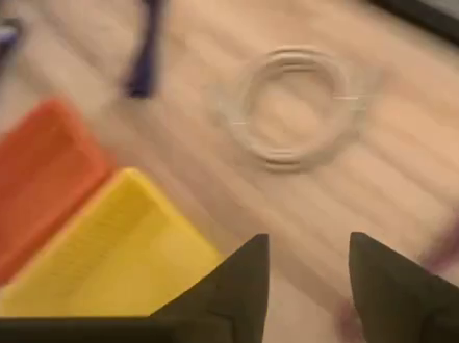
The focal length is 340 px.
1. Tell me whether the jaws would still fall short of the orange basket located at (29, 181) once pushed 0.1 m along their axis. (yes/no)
Yes
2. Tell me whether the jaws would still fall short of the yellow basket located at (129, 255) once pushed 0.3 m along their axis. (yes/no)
No
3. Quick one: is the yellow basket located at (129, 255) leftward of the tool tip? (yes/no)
Yes
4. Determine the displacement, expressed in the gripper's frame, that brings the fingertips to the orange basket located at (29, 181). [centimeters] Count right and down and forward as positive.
(-27.6, 6.1, 23.8)
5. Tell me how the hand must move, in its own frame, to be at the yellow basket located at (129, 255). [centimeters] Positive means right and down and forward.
(-15.0, 11.0, 17.3)
